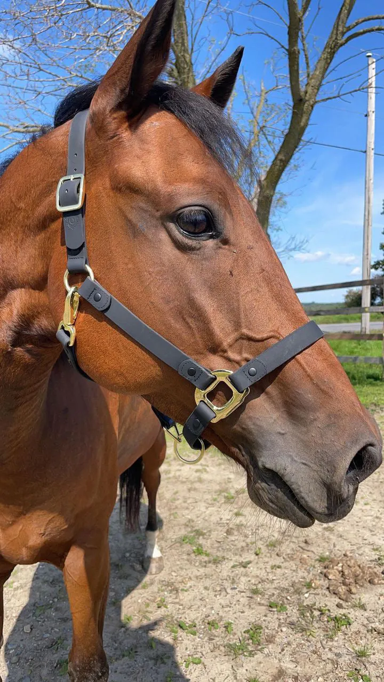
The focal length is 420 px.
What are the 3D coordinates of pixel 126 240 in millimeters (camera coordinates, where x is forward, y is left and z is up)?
(1234, 191, 295)

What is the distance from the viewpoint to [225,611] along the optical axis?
296cm

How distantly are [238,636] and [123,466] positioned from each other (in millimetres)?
1314

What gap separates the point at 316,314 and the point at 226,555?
23.7 ft

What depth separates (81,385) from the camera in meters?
2.02

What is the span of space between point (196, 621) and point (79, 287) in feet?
8.77

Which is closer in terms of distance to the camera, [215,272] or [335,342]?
[215,272]

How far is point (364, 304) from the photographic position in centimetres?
1257

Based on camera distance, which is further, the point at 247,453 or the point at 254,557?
the point at 254,557

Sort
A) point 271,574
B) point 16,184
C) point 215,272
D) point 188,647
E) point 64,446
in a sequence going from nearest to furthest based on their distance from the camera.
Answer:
1. point 215,272
2. point 16,184
3. point 64,446
4. point 188,647
5. point 271,574

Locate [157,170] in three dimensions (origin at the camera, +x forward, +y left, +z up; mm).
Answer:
(1211, 99, 489)

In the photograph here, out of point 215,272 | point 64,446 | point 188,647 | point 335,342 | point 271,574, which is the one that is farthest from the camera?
point 335,342

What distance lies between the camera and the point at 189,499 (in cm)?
462

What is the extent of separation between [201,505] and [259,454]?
3581 mm

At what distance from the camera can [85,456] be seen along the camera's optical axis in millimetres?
1872

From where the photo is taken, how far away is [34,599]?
320 cm

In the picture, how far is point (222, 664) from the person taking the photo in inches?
99.1

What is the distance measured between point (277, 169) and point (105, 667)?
6.79m

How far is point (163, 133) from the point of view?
4.17ft

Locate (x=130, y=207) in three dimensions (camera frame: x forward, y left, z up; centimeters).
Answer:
(123, 18, 39)

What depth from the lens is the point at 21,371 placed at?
1526mm

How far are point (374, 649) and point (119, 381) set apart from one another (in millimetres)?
2438
